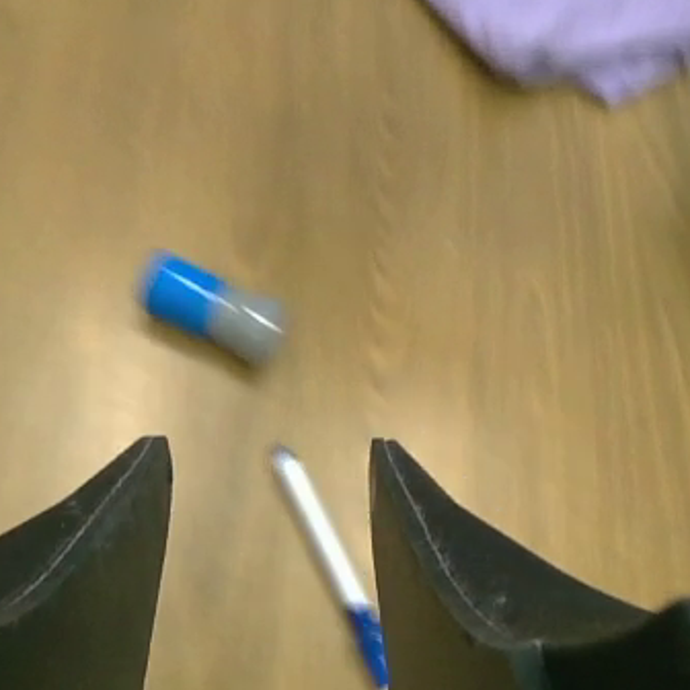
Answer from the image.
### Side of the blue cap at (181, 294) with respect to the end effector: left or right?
My answer: left.

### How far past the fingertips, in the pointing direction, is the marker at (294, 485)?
Around 8.9 cm forward.

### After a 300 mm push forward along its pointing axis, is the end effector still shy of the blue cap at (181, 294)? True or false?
false

